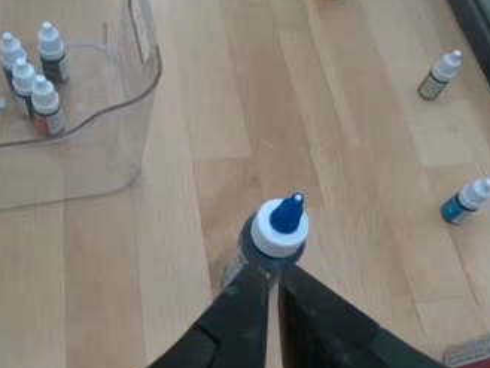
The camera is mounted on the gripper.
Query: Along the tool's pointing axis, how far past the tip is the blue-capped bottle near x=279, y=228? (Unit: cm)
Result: 12.4 centimeters.
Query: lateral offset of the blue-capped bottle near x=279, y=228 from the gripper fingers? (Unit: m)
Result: Right by 0.016 meters.
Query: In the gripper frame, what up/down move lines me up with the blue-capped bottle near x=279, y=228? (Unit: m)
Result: Down by 0.033 meters.
